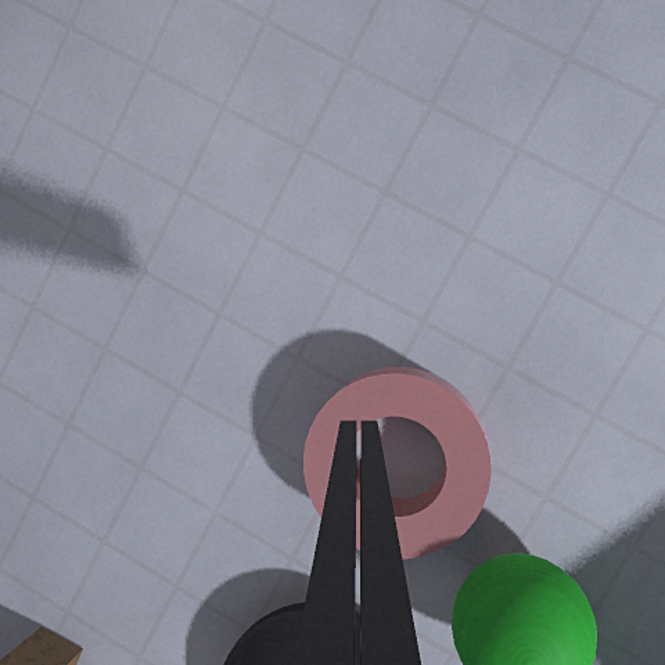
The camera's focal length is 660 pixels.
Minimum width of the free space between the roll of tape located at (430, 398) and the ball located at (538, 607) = 0.011m
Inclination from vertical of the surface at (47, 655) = 0 deg
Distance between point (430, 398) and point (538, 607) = 0.066m
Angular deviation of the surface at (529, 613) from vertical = 54 deg
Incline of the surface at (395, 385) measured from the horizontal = 0 deg
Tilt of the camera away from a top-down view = 10 deg
